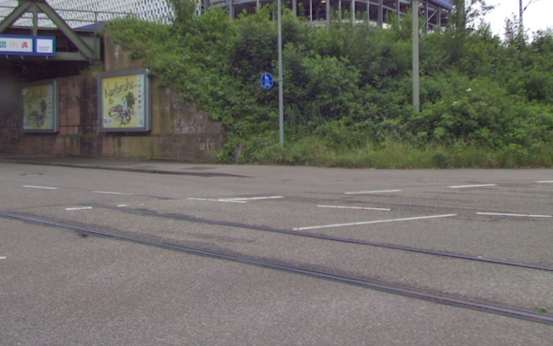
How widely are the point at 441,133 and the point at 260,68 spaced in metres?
9.17

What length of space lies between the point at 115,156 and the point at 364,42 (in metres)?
13.5

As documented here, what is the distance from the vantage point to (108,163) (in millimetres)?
26783

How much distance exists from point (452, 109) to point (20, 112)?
2507 cm

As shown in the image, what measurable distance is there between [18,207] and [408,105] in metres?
16.0

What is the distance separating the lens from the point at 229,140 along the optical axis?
21.4m

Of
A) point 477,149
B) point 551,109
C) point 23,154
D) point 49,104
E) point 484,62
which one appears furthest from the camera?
point 23,154

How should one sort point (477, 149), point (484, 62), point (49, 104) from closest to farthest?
point (477, 149) < point (484, 62) < point (49, 104)

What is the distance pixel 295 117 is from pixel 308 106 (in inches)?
32.2

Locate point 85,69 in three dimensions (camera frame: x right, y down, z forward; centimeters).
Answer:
(-1070, -567, 2985)

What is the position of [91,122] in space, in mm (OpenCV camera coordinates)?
(-9583, -2610, 27838)

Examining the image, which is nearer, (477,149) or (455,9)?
(477,149)

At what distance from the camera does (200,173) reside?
1930 centimetres

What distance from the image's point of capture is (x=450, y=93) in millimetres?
20595

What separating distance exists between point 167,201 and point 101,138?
56.4ft

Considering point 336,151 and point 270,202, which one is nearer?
point 270,202

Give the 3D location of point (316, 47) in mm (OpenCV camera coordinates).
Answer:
(2055, -6217, 26340)

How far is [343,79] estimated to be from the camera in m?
22.0

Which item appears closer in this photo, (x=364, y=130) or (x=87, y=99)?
(x=364, y=130)

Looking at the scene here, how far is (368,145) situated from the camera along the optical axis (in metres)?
19.9

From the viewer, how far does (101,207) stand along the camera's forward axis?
36.0 ft

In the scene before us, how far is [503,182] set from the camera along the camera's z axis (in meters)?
14.1

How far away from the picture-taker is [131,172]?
20.4m
